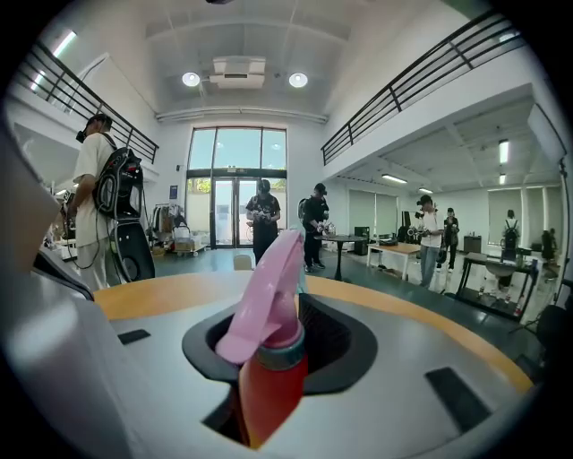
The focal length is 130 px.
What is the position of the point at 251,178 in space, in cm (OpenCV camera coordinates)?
(-87.0, -123.0, 312.1)

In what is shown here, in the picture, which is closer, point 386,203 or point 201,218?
point 201,218

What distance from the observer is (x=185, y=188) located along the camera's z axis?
2775 millimetres

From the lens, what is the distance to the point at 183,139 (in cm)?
250.9

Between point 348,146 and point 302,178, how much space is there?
1.29 meters

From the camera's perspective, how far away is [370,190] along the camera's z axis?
11.494 ft

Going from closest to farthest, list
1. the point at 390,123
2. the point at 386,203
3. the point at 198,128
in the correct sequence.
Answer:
the point at 390,123 → the point at 198,128 → the point at 386,203

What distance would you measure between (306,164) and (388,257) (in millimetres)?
2775

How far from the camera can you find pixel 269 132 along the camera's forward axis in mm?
3088

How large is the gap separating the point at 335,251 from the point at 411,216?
3.31 meters

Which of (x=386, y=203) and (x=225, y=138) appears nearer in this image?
(x=225, y=138)

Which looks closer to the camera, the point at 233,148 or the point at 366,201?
the point at 233,148

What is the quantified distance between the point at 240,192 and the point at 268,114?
212.0 cm

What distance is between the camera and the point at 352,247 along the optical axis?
3.46 meters

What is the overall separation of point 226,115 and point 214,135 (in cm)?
61.8

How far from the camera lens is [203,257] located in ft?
7.79

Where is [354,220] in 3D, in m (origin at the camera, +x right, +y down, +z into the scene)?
(1.876, -0.230, 3.483)

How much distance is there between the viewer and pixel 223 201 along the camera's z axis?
119.65 inches

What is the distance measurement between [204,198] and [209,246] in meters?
1.18

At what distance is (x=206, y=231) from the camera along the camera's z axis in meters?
2.99

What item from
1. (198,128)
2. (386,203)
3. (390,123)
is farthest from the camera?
(386,203)

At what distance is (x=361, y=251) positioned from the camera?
324.2 cm

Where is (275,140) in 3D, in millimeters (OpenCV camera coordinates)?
(-299, -2313, 3134)
